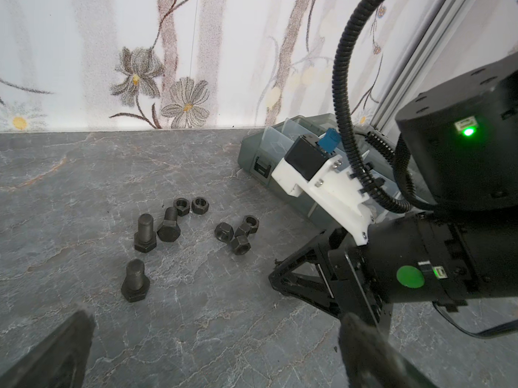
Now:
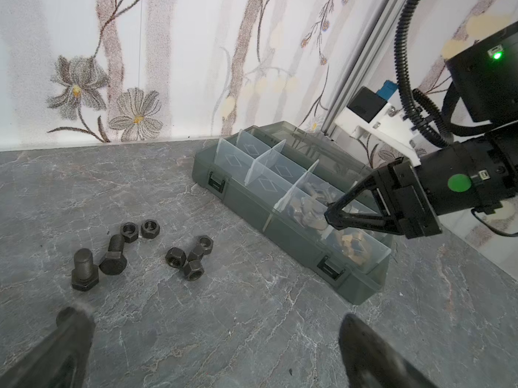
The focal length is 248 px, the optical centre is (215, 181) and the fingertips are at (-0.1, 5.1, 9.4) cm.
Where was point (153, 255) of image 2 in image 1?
[203, 229]
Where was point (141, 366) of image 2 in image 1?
[194, 321]
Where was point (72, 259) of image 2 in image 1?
[135, 224]
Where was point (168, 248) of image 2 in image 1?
[216, 223]
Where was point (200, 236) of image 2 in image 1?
[246, 216]
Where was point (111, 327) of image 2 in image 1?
[167, 285]
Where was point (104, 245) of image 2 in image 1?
[160, 215]
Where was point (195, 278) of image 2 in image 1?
[242, 252]
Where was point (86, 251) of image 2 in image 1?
[148, 216]
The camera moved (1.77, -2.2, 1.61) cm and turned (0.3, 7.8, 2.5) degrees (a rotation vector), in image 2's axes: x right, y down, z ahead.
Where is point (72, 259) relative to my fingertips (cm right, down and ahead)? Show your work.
Same point in image 1: (135, 224)
Lens distortion: small, but non-square pixels can throw off triangulation
Depth by eye ≈ 26.6 cm
Right of the camera ≈ -15.4 cm
Down from the camera ≈ 7.8 cm
From the fingertips = (right, down, depth) - fingertips = (-15.4, 7.8, 26.6) - (-0.1, 5.1, 9.4) = (-15.3, 2.7, 17.2) cm
Between the fingers? no
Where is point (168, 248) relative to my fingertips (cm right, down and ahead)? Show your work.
Same point in image 1: (216, 223)
Lens distortion: small, but non-square pixels can throw off triangulation
Depth by eye ≈ 30.7 cm
Right of the camera ≈ -5.9 cm
Down from the camera ≈ 7.8 cm
From the fingertips = (right, down, depth) - fingertips = (-5.9, 7.8, 30.7) - (-0.1, 5.1, 9.4) = (-5.8, 2.7, 21.3) cm
Between the fingers? no
